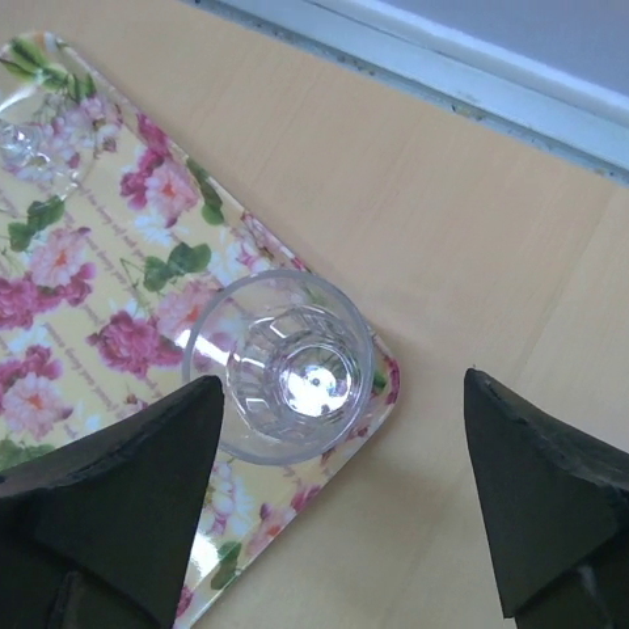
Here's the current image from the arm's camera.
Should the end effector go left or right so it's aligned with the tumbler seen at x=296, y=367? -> Left.
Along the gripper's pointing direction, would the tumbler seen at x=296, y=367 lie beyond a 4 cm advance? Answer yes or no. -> Yes.
